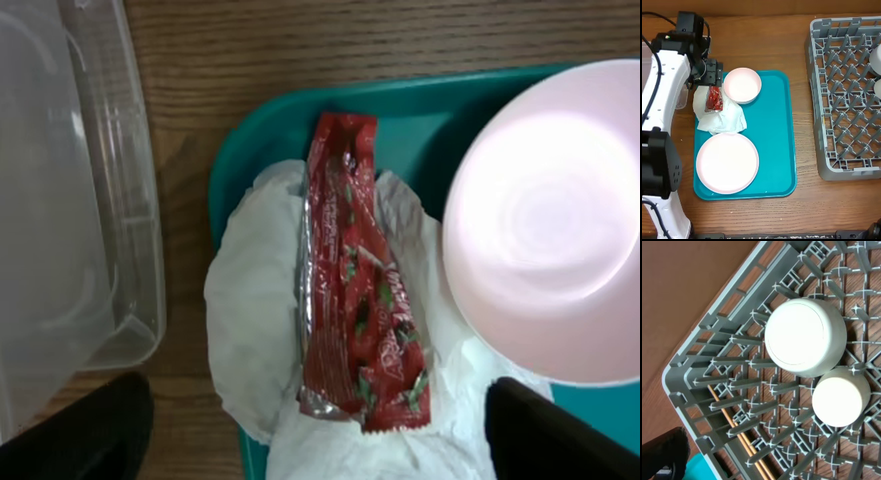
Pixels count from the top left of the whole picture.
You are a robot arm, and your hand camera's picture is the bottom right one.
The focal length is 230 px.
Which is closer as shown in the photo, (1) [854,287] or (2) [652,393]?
(1) [854,287]

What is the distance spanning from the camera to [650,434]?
62.0cm

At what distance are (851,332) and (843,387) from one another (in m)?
0.128

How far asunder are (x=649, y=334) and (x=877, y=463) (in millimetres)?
477

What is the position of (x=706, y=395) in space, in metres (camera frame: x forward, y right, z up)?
(0.475, -0.109, -0.071)

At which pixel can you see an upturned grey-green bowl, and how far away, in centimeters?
[805,337], 28.5 centimeters

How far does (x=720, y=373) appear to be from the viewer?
0.473 meters

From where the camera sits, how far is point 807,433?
0.373 metres

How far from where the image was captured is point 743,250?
43.9 centimetres

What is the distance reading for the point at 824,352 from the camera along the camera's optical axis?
0.897 feet

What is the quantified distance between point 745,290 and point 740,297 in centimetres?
1.7

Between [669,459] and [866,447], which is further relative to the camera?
[866,447]

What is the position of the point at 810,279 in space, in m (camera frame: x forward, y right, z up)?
(0.365, 0.081, 0.135)

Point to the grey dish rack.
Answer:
[713,359]

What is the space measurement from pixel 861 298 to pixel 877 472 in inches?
10.12

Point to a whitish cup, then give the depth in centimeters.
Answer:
(841,398), 24.5 centimeters

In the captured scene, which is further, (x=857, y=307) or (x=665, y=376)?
(x=665, y=376)

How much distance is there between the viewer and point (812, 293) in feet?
1.199

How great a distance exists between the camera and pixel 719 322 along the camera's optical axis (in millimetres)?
395

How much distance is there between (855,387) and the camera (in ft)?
0.784
